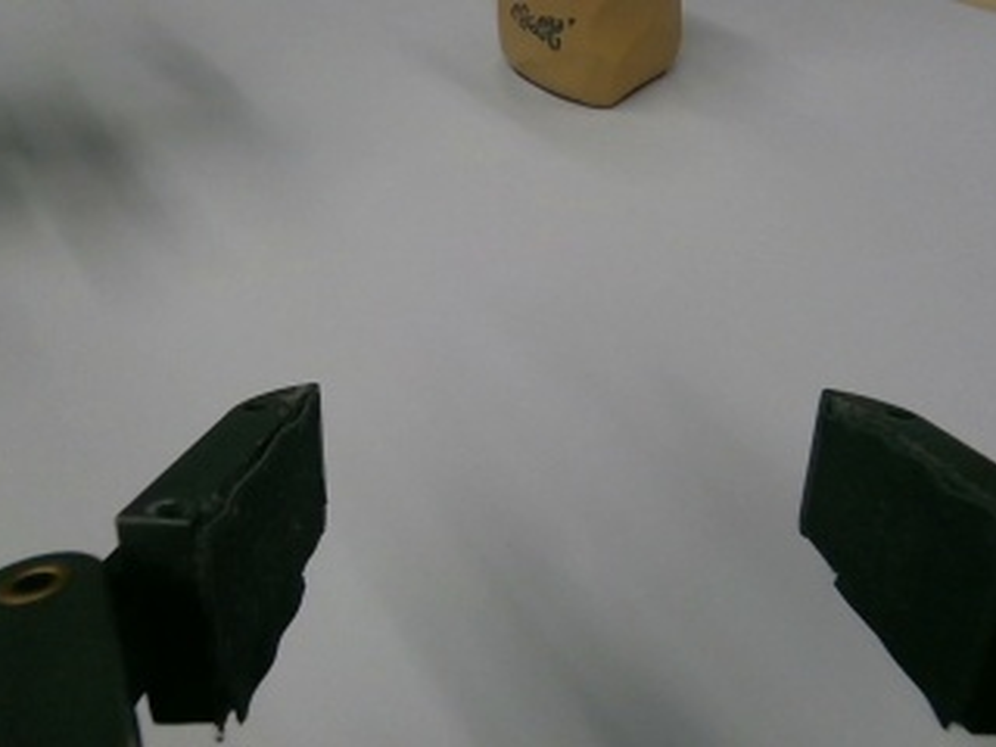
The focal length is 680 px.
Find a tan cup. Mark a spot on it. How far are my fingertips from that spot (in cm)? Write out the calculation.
Where the fingertips would meet: at (550, 412), depth ≈ 11.2 cm
Tan cup: at (586, 48), depth ≈ 28.4 cm
Ahead = object depth − fingertip depth = 28.4 − 11.2 = 17.2 cm
Right of the fingertips ≈ 2.9 cm
Down from the fingertips ≈ -14.3 cm
Total distance = √(ahead² + right² + down²) = √(17.2² + 2.9² + (-14.3)²) = 22.6 cm
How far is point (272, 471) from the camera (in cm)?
8.0
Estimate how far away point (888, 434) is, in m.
0.084
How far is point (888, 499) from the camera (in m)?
0.083
